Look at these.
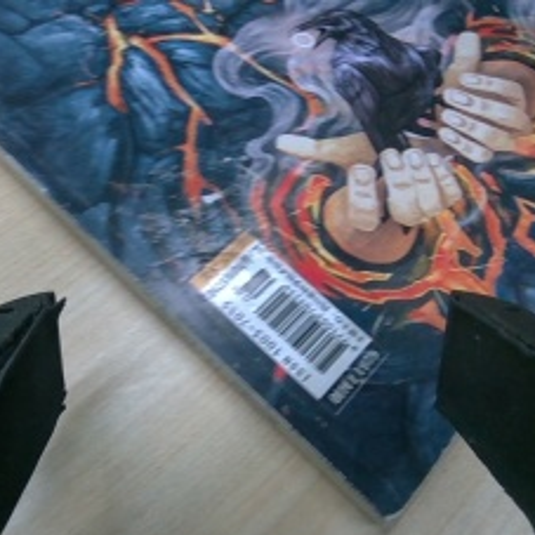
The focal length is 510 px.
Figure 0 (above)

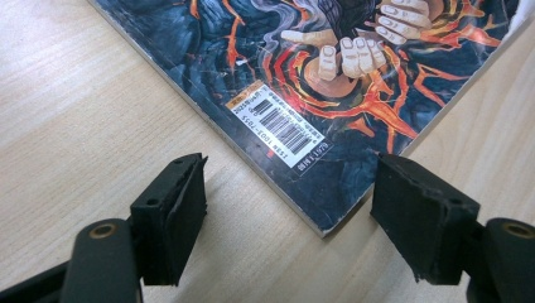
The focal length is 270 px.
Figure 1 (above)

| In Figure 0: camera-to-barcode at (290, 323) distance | 12.2 cm |
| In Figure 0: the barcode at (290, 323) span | 4.2 cm |
